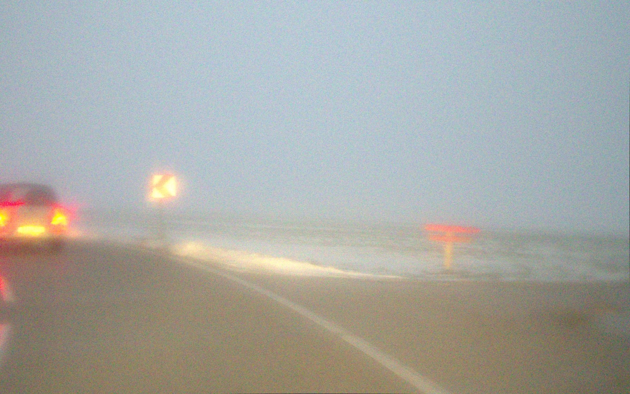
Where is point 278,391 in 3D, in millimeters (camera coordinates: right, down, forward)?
(-261, 1485, 8494)

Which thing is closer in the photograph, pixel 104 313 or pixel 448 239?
pixel 104 313

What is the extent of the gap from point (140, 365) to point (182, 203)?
50.6 feet

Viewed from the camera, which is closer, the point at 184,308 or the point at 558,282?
the point at 184,308

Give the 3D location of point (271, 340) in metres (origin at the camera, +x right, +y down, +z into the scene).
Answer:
(-0.41, 1.45, 11.10)

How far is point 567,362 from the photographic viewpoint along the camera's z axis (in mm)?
9672

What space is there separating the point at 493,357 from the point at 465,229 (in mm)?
12417

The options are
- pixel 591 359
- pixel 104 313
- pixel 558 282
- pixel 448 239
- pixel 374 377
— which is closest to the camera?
pixel 374 377

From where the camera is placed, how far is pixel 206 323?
12.3 metres

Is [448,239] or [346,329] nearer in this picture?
[346,329]

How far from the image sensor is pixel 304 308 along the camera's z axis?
1346 cm

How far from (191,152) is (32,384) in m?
16.3

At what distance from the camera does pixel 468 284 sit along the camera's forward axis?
19.9 metres

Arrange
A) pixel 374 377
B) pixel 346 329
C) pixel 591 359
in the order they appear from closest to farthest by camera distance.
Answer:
pixel 374 377, pixel 591 359, pixel 346 329

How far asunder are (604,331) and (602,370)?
9.05 feet

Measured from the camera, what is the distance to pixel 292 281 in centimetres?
1799

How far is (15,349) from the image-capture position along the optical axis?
10.5m

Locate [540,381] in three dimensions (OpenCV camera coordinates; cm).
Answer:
(178, 147, 881)

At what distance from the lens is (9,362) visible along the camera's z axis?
32.3 feet

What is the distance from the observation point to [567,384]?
8.69m

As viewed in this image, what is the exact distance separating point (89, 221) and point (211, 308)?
881cm

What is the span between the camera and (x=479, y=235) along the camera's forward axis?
876 inches

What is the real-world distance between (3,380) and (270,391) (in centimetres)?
227
